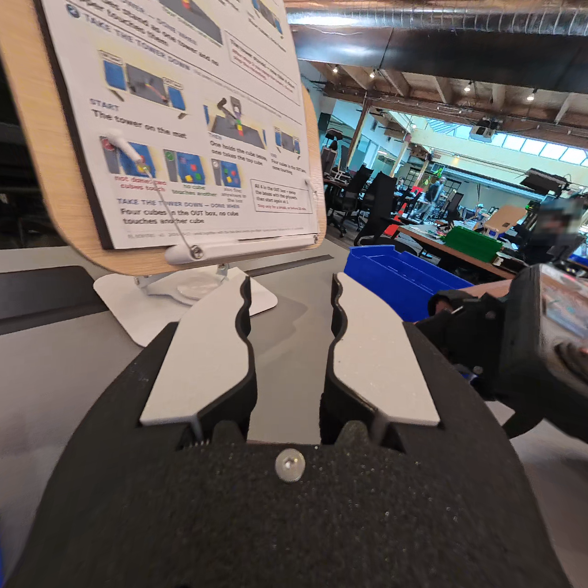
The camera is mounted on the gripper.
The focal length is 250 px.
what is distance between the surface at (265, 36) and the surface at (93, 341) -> 15.7 inches
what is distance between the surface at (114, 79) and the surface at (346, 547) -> 10.5 inches
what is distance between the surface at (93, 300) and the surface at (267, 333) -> 8.7 inches
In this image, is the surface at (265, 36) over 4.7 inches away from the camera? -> yes
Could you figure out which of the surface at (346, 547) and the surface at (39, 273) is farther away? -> the surface at (39, 273)
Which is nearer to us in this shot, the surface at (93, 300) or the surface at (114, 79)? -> the surface at (114, 79)
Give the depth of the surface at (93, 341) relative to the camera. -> 10.2 inches
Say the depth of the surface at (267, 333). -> 13.8 inches
